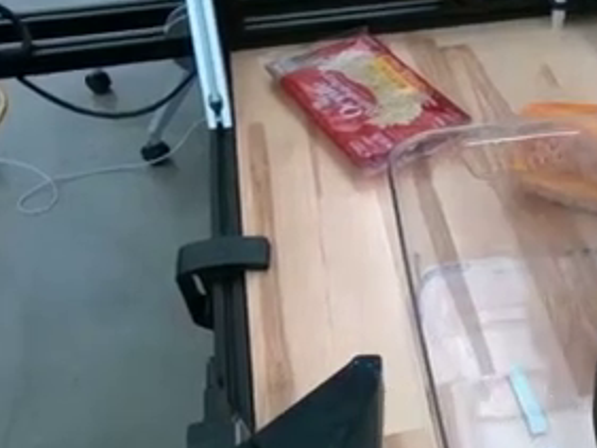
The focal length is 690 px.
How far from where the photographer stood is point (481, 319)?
1.383ft

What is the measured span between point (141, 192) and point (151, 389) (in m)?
0.611

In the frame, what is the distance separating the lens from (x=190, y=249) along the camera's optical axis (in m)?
0.486

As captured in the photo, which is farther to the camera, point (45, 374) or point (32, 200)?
point (32, 200)

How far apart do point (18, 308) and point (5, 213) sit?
0.334 m

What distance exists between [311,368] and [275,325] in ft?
0.133

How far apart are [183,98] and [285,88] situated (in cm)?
158.4

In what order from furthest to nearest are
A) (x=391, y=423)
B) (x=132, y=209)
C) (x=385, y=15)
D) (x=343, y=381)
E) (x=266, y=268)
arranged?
(x=132, y=209) → (x=385, y=15) → (x=266, y=268) → (x=391, y=423) → (x=343, y=381)

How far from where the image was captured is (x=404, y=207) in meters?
0.500

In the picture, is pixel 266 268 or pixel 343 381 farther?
pixel 266 268

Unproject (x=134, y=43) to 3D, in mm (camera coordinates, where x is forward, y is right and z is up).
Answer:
(663, -142, 160)

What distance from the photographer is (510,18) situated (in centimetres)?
65.8

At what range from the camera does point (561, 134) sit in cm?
47.0

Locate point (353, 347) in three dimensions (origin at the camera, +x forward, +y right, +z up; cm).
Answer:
(42.2, 3.5, -7.6)

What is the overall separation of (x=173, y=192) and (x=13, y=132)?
56.5cm

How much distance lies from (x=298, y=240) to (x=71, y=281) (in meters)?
1.311

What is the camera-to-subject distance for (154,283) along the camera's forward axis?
1.658 meters

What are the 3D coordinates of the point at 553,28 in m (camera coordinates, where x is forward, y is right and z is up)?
(0.643, 0.245, 0.189)

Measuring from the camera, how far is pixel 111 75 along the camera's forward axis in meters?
2.260

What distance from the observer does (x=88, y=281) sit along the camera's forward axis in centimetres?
168.4

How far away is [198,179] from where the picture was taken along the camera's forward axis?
74.47 inches

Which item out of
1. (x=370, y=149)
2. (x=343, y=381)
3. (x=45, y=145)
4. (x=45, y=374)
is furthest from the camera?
(x=45, y=145)

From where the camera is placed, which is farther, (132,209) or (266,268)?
(132,209)
